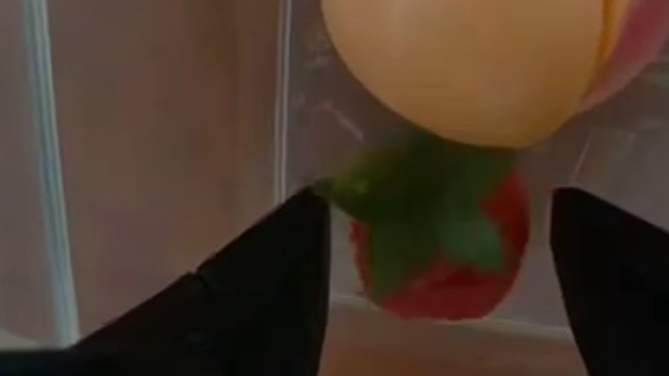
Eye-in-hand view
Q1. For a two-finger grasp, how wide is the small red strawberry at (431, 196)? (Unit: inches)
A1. I'd put it at 1.2 in.

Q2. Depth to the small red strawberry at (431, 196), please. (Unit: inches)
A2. Depth: 4.2 in.

